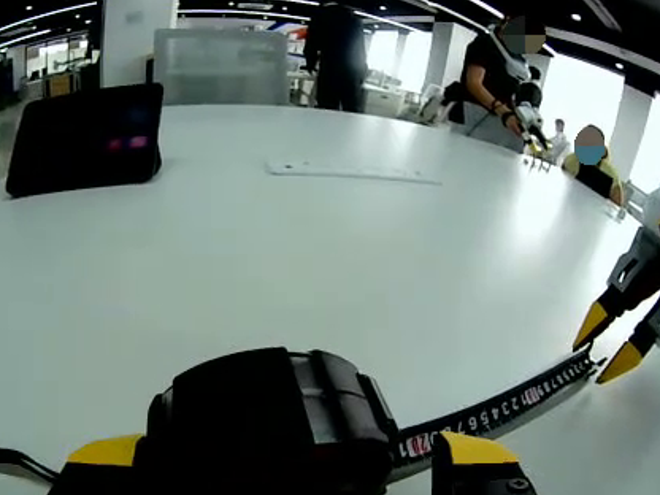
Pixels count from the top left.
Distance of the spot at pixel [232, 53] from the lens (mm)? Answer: 956 mm
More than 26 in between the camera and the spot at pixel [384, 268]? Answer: No
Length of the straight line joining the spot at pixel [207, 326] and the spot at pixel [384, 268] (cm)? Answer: 16.7 cm
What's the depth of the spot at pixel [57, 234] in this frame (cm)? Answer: 26.6 cm
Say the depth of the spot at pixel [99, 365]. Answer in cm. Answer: 16.2 cm
